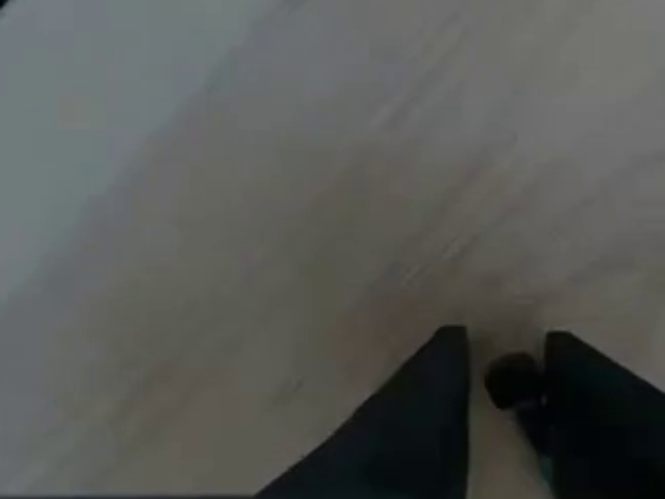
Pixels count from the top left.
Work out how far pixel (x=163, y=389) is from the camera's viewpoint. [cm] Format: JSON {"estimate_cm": 10.7}
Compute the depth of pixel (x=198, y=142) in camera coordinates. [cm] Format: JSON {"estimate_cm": 10.5}
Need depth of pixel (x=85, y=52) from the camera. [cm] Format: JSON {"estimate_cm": 10.6}
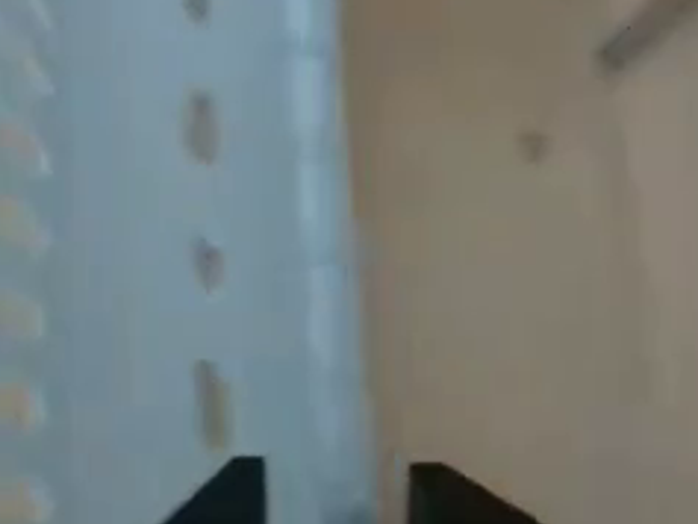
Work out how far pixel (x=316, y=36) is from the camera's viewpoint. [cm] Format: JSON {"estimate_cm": 16.4}
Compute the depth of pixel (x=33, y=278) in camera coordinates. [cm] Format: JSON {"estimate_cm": 14.2}
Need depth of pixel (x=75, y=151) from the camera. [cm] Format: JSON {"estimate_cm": 15.0}
